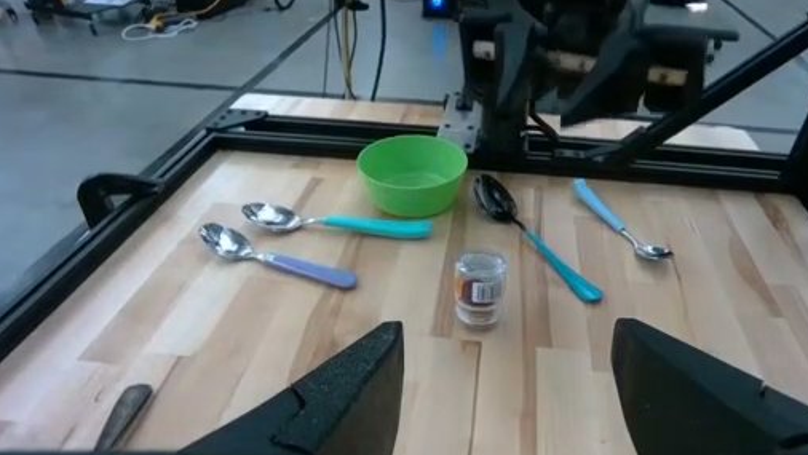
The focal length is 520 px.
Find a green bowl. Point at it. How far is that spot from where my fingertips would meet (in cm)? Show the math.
Where the fingertips would meet: at (511, 341), depth ≈ 11.0 cm
Green bowl: at (411, 165), depth ≈ 60.2 cm
Ahead = object depth - fingertip depth = 60.2 - 11.0 = 49.2 cm
Right of the fingertips ≈ -7.0 cm
Down from the fingertips ≈ -11.9 cm
Distance = √(ahead² + right² + down²) = √(49.2² + (-7.0)² + (-11.9)²) = 51.1 cm
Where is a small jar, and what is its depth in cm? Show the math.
Position in the image: (481, 264)
Opposite edges: (481, 251), (481, 326)
Span in the image = 326 - 251 = 75 px
True span ≈ 6.2 cm
Distance from the camera = focal length · true span / span in the image = 520 · 6.2 / 75 = 43.0 cm
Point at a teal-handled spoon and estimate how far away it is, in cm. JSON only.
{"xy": [495, 200], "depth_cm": 55.6}
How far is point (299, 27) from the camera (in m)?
4.087
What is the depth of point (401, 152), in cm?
59.7
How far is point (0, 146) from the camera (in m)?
2.507
